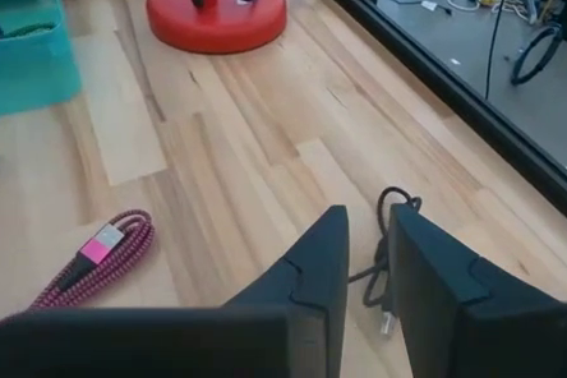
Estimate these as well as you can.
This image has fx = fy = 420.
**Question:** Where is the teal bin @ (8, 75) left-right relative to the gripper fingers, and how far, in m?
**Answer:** Maybe 0.257 metres left.

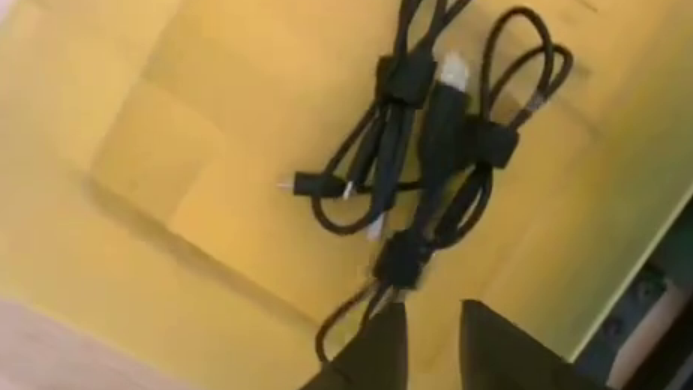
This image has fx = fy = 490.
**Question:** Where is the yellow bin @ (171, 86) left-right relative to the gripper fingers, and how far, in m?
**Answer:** Maybe 0.096 metres left.

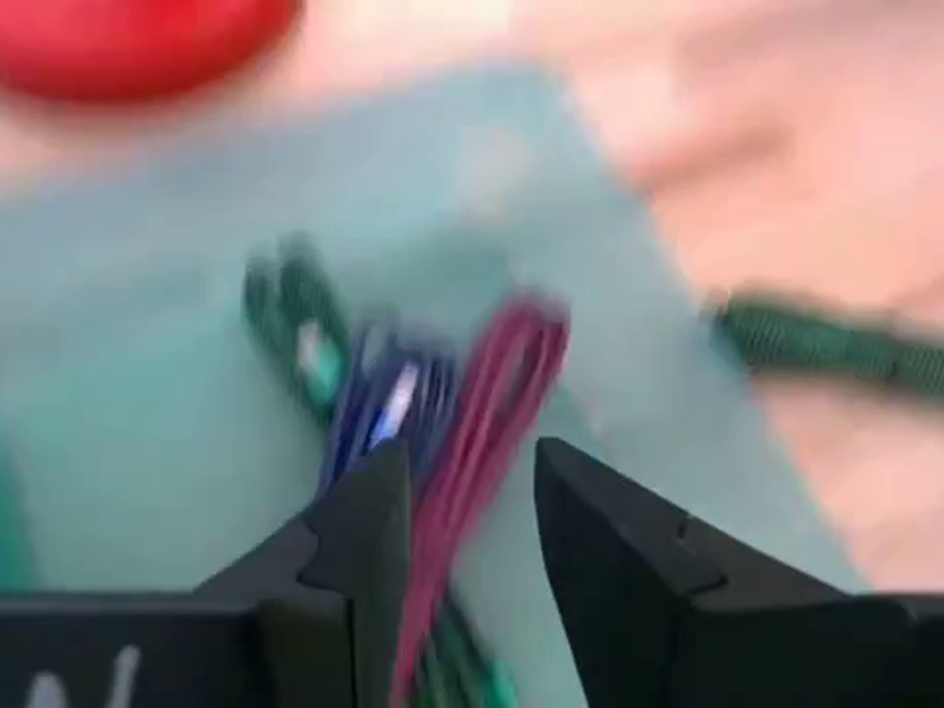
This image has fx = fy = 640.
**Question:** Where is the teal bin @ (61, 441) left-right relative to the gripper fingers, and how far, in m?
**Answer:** Maybe 0.119 metres left.

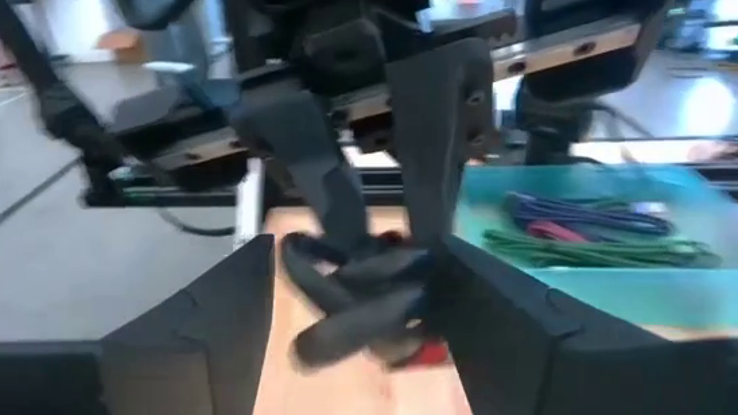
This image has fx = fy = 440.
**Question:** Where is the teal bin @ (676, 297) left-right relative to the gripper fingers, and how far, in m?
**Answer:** Maybe 0.285 metres right.

